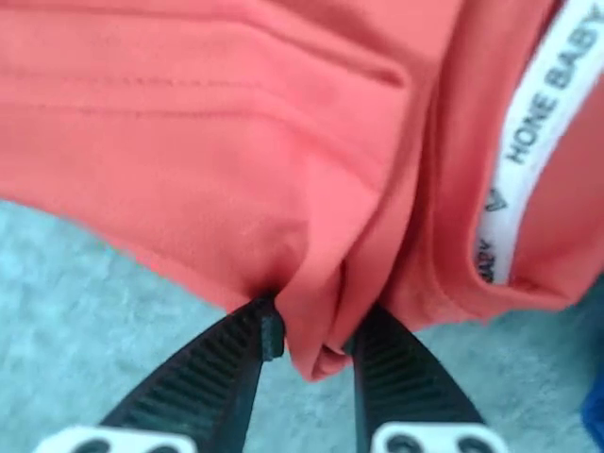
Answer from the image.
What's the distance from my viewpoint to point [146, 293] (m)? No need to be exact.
0.13 meters
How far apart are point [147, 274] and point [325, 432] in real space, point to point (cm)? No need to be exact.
9 centimeters
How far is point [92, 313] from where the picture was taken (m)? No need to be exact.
0.14 meters
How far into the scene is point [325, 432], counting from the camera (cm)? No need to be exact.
15 centimeters
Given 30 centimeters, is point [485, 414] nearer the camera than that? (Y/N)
Y
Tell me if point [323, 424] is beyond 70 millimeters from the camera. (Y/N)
Y
